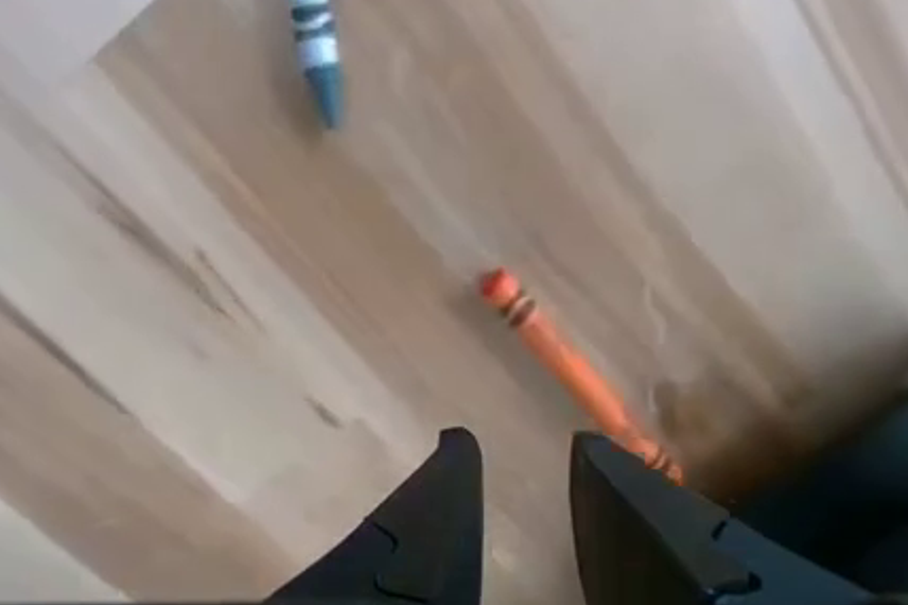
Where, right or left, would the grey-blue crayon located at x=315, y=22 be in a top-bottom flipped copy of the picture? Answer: left
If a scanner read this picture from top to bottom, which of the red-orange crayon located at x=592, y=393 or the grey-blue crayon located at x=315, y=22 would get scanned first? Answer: the grey-blue crayon
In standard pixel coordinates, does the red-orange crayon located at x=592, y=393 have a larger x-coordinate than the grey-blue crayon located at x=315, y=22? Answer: yes
